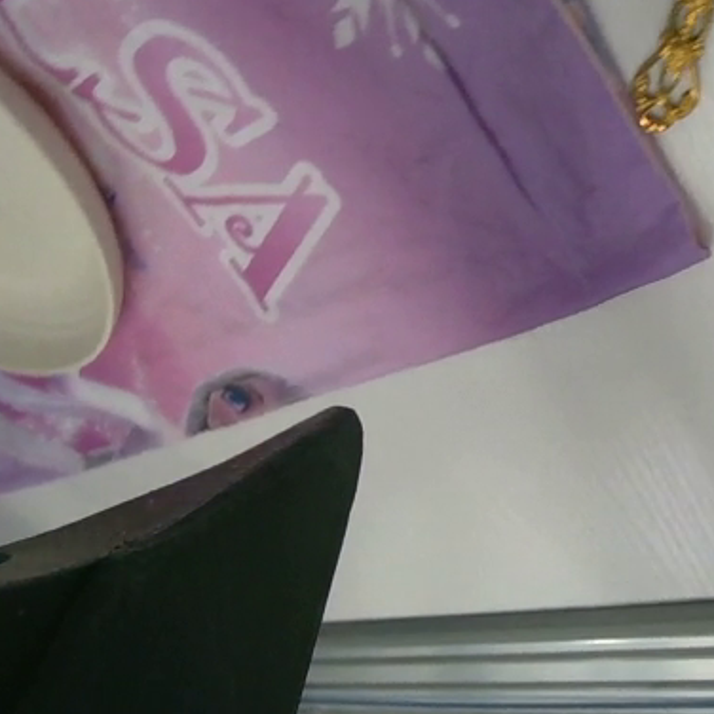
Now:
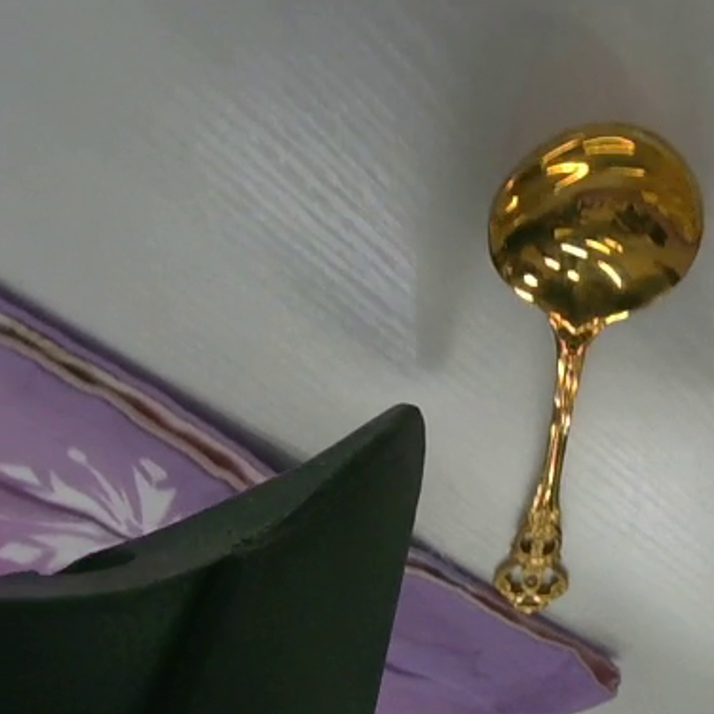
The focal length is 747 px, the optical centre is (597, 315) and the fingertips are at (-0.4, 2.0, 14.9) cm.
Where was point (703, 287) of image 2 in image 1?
out of view
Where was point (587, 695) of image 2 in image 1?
[681, 252]
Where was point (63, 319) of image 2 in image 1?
out of view
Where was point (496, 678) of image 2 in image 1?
[597, 234]
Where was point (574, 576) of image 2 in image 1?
[706, 90]
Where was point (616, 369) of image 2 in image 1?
out of view
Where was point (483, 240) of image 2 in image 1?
out of view
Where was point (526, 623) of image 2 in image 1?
[647, 146]
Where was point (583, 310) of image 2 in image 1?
out of view
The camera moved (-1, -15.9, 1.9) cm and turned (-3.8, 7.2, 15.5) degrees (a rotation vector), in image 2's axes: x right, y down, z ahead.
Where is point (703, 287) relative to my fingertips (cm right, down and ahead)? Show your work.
In image 1: out of view, so can't triangulate
Depth ≈ 14.0 cm
Right of the camera = (x − centre x) × depth / focal length = (703 − 597) × 14.0 / 747 = 2.0 cm
Down from the camera = (y − centre y) × depth / focal length = (287 − 315) × 14.0 / 747 = -0.5 cm
Offset = (right, down, depth) − fingertips = (2.0, -0.5, 14.0) − (-0.4, 2.0, 14.9) = (2.4, -2.5, -0.9) cm
Between the fingers? no
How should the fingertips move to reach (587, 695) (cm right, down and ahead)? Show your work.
In image 1: (681, 252)
Lens distortion: small
Without the rotation = (681, 252) rotated by (3.8, -7.2, -15.5) degrees = (562, 195)
Disparity in y = 195 − 695 = -500 px
Pixels from centre = 195 − 315 = -120 px
Depth = (focal length × move down − pixels from centre × move ahead) / disparity = (747 × (-15.9) − (-120) × 1.9) / (-500) = (-11877.3 − (-228)) / (-500) = -11649.3 / (-500) = 23.3 cm
Right of the camera = (x − centre x) × depth / focal length = (587 − 597) × 23.3 / 747 = -0.3 cm
Down from the camera = (y − centre y) × depth / focal length = (695 − 315) × 23.3 / 747 = 11.9 cm
Offset = (right, down, depth) − fingertips = (-0.3, 11.9, 23.3) − (-0.4, 2.0, 14.9) = (0.1, 9.9, 8.4) cm
Between the fingers? no
